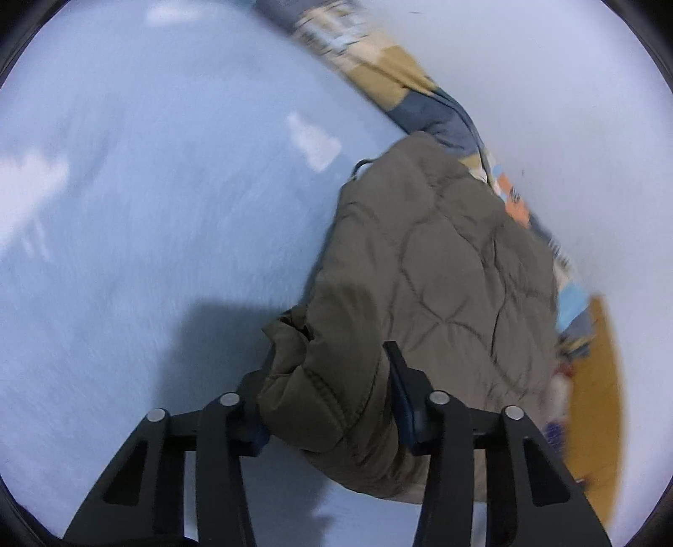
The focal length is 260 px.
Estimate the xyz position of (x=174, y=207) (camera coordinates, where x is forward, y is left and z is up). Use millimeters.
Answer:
(138, 103, 48)

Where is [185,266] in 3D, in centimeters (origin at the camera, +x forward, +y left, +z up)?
(13.4, 8.8, 0.9)

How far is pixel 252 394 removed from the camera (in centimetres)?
8.0

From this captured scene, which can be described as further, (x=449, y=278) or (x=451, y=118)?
(x=451, y=118)

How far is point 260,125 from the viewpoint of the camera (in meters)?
0.212

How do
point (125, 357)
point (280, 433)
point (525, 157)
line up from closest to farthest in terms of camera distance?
1. point (280, 433)
2. point (125, 357)
3. point (525, 157)

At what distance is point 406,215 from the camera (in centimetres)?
17.0

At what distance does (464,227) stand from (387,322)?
0.393 ft

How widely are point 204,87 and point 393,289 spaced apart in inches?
10.26

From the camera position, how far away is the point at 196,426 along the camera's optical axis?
0.209ft

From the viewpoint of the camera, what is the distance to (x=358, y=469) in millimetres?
85

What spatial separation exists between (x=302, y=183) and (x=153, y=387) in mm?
198

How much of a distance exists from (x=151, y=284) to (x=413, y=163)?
8.19 inches

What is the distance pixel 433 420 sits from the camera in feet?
0.221

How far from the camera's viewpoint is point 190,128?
0.526 feet

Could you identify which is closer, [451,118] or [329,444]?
[329,444]

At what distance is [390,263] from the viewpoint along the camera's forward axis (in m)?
0.149

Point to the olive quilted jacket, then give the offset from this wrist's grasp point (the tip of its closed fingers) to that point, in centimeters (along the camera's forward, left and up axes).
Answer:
(441,269), offset (3.8, -7.4, 4.3)
